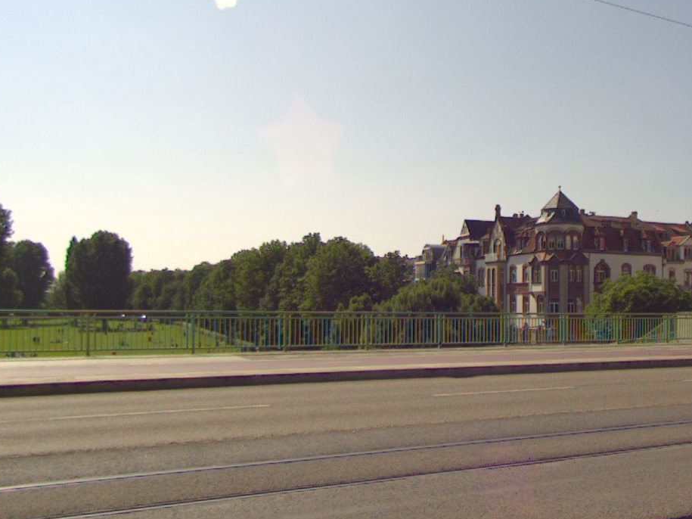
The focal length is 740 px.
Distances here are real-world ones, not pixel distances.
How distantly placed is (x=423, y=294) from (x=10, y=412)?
37.5m

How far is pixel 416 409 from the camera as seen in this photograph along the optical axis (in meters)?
9.81

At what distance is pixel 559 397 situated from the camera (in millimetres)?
11069

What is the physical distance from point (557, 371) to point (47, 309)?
11.7m

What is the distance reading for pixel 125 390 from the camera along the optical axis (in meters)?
12.4

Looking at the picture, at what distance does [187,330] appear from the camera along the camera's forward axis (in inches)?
766

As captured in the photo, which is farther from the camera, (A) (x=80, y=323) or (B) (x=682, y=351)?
(B) (x=682, y=351)

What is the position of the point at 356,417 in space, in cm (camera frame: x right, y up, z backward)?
(14, -192, -941)

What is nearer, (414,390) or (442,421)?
(442,421)

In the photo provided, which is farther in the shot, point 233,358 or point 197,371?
point 233,358

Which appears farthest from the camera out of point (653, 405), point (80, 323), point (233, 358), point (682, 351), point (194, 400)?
point (682, 351)

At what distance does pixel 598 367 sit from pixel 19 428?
12650 mm

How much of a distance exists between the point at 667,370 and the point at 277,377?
28.0 ft

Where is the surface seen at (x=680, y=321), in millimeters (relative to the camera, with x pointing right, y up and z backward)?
(13993, -2507, -29730)

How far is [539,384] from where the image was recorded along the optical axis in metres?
13.0

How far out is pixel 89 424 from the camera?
8.88 meters

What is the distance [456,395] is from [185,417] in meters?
4.27

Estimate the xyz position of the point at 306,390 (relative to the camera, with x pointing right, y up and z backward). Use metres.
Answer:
(-0.63, -2.09, -12.44)

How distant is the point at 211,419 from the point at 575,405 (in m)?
4.64

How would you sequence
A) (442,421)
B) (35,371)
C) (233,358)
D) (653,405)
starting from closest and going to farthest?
(442,421) < (653,405) < (35,371) < (233,358)

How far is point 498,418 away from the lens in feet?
26.9

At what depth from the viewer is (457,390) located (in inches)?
469

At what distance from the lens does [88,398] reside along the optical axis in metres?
11.5
